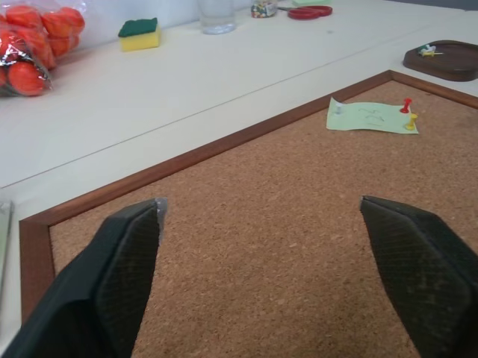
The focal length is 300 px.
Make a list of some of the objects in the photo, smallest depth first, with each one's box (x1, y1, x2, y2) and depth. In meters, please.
cork board: [50, 81, 478, 358], 0.172 m
yellow push pin: [406, 113, 418, 131], 0.251 m
green paper note: [326, 98, 418, 134], 0.268 m
red push pin: [400, 98, 412, 113], 0.272 m
brown wooden tray: [403, 40, 478, 81], 0.343 m
bag of tomatoes: [0, 3, 85, 96], 0.405 m
yellow green sponge: [118, 18, 161, 51], 0.512 m
clear glass: [198, 0, 236, 34], 0.543 m

